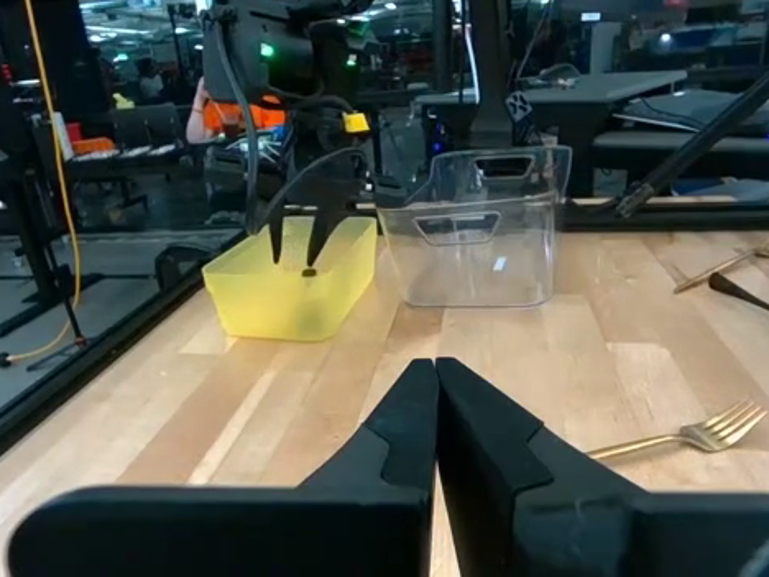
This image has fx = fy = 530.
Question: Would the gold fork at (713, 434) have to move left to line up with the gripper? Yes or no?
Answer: yes

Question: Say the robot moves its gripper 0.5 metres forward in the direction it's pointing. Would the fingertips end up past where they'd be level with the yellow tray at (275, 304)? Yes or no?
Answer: yes

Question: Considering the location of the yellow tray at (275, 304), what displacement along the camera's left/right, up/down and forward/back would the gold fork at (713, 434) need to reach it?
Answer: left: 0.305 metres, up: 0.077 metres, forward: 0.148 metres

